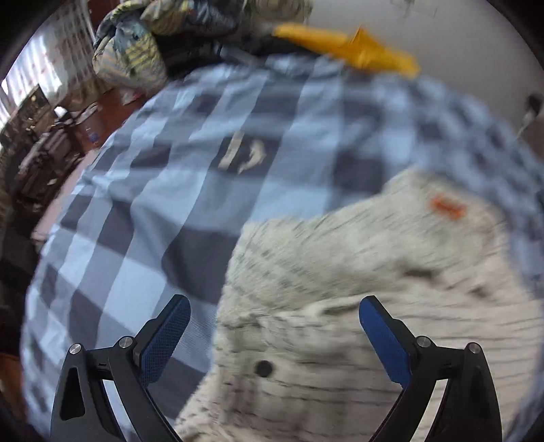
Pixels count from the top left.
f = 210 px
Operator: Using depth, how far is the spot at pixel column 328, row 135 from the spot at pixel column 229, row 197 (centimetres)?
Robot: 17.0 cm.
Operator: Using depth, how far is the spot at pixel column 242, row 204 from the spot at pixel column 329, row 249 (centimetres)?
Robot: 11.7 cm.
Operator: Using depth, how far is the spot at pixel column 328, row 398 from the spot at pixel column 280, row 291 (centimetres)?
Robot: 9.7 cm.
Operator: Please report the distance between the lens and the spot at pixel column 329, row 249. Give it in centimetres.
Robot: 15.7 cm.
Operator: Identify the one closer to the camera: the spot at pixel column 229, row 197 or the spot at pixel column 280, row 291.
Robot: The spot at pixel column 280, row 291.
